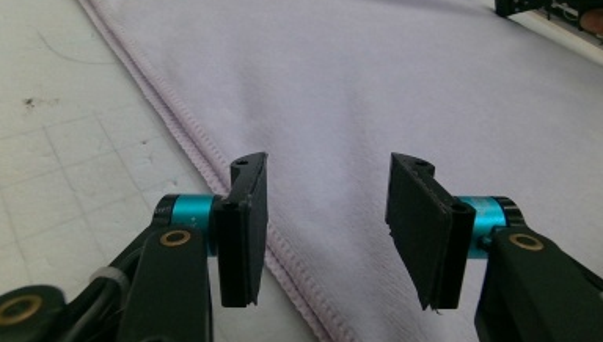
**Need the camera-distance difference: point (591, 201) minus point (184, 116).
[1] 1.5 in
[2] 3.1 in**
1

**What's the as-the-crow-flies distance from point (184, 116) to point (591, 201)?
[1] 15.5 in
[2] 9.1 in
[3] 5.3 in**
2

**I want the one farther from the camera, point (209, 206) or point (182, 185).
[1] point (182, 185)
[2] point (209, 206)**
1

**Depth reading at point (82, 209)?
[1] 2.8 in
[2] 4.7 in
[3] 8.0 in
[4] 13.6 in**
2

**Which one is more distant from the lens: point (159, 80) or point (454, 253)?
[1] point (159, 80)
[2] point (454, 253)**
1

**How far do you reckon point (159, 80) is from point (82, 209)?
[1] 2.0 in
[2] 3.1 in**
2

